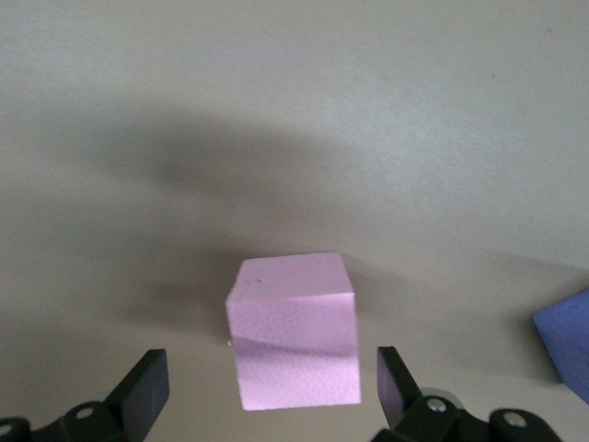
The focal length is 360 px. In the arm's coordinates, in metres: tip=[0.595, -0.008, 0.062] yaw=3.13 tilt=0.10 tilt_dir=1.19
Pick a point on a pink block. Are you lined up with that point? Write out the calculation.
Pink block: at (291, 310)
Spot straight below the gripper: (274, 342)
Error right in the picture ~ 0.008 m
Error up in the picture ~ 0.016 m
Picture right, in the arm's axes = (cos(yaw), sin(yaw)) = (cos(3.13), sin(3.13)) = (-1.000, 0.012)
Picture up, in the arm's axes = (-sin(yaw), cos(yaw)) = (-0.012, -1.000)
Move = error right * picture right + error up * picture up = 0.008 * (-1.000, 0.012) + 0.016 * (-0.012, -1.000) = (-0.008, -0.016) m
New position = tip + move = (0.595, -0.008) + (-0.008, -0.016) = (0.587, -0.024) m
Length of the move = sqrt((-0.008)**2 + (-0.016)**2) = 0.018 m
Lined up (within 0.02 m)? 0.018 < 0.02, so yes
